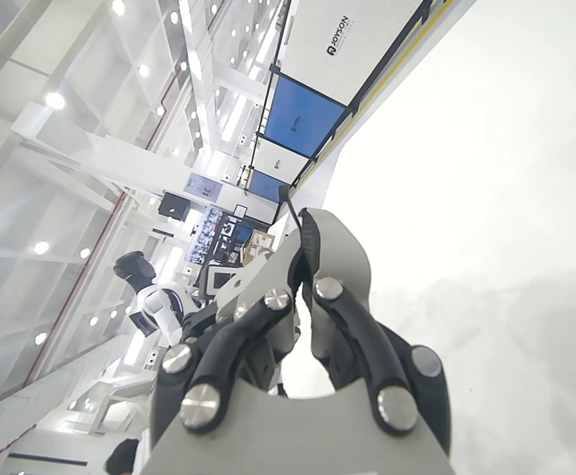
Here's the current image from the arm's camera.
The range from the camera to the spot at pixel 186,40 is 5.711 m.
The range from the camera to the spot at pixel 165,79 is 5.932 m.
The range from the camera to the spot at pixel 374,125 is 0.482 m.
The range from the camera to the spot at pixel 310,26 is 2.142 m.
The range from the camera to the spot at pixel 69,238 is 5.809 m.
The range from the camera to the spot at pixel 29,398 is 5.817 m.
